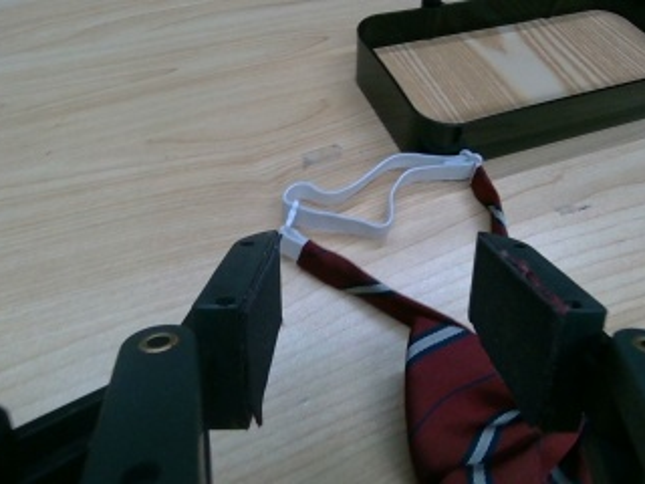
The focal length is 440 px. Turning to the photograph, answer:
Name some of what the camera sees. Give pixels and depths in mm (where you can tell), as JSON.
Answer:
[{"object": "black tray", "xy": [512, 115], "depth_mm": 202}, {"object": "bow tie", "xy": [502, 402]}]

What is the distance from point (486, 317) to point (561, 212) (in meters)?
0.141

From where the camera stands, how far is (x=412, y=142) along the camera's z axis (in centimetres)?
21.2

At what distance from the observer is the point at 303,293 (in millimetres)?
180

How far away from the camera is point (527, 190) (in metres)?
0.213

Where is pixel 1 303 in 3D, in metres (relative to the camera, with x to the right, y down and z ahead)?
(-0.126, 0.024, 0.175)

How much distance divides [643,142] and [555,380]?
229 mm

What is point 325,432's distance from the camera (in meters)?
0.150

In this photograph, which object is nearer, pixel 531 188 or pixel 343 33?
pixel 531 188

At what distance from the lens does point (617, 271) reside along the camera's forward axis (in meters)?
0.188

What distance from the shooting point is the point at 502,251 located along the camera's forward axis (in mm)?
90

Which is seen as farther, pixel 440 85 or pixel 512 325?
pixel 440 85

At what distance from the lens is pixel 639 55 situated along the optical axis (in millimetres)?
267

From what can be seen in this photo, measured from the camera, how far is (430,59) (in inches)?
10.14

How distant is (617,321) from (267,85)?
8.37 inches

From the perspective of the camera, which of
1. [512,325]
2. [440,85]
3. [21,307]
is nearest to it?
[512,325]

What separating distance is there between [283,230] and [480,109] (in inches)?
5.15

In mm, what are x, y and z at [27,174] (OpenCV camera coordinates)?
(-142, -32, 213)
